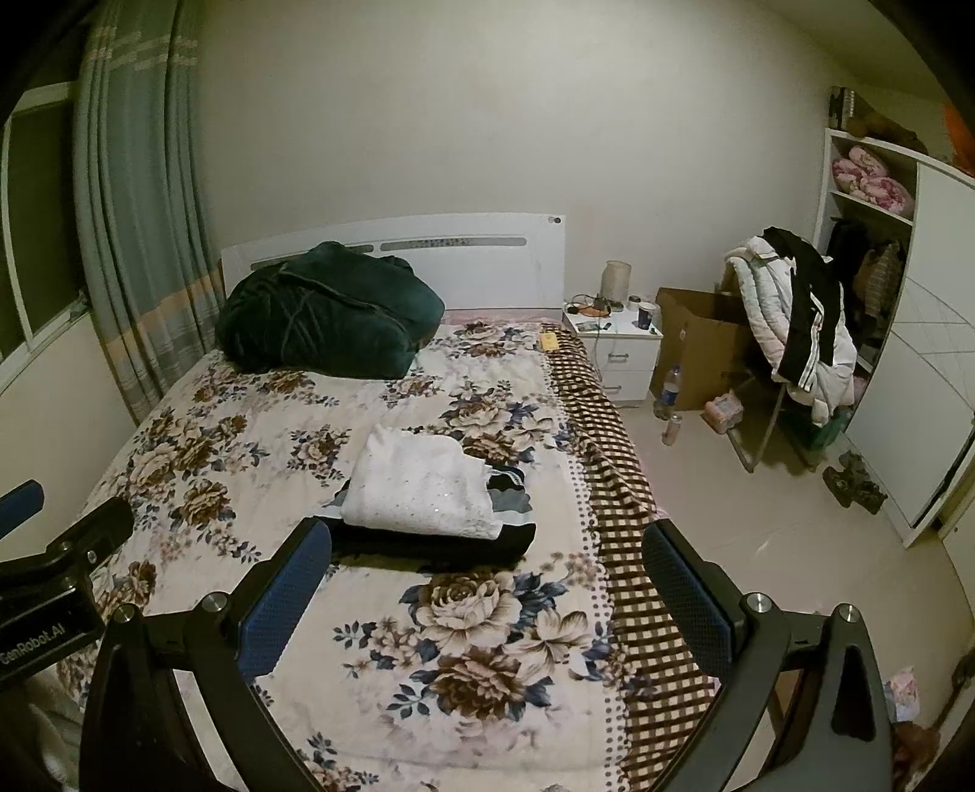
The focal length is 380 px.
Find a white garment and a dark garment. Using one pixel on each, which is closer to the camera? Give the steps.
White garment: at (411, 482), depth ~ 63.7 cm
Dark garment: at (340, 312), depth ~ 120.8 cm
Comparison: 63.7 < 120.8
Closer: white garment
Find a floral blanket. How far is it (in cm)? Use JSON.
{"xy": [526, 677], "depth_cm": 48.5}
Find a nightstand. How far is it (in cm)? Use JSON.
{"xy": [624, 353], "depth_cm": 161.3}
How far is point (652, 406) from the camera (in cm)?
183.8
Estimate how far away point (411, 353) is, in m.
1.249
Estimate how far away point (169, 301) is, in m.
1.223
